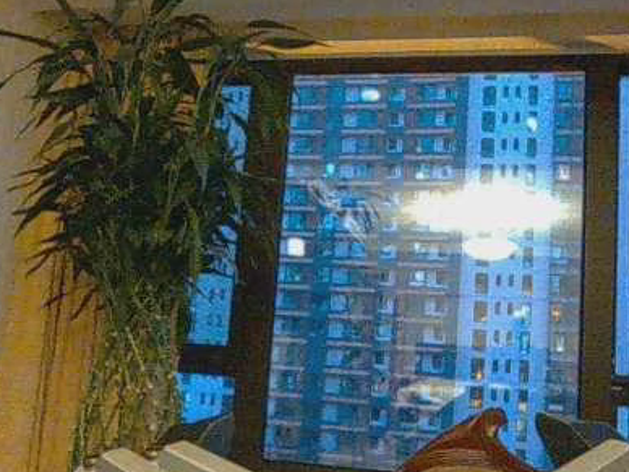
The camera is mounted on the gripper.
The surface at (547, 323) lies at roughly 2403 mm from the camera.
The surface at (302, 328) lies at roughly 2600 mm from the camera.
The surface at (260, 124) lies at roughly 2675 mm from the camera.
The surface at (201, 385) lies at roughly 2642 mm from the camera.
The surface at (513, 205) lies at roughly 2508 mm from the camera.
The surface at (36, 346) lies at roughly 2279 mm from the camera.
